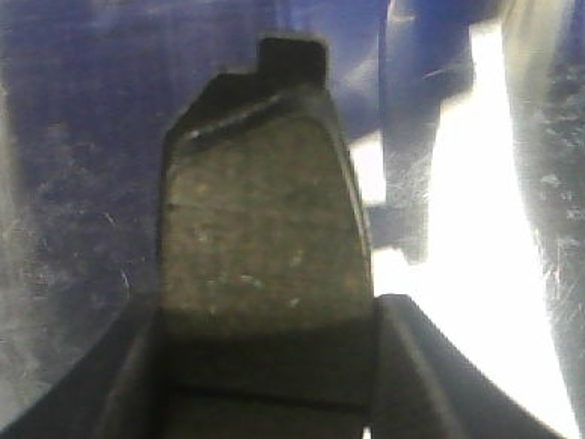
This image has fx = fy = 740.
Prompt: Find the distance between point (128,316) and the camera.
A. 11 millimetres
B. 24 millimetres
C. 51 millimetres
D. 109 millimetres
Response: D.

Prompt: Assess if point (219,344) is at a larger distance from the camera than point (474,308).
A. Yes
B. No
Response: B.

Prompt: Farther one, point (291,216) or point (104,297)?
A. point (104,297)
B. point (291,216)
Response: A.

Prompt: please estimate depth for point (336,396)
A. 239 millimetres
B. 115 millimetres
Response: B.

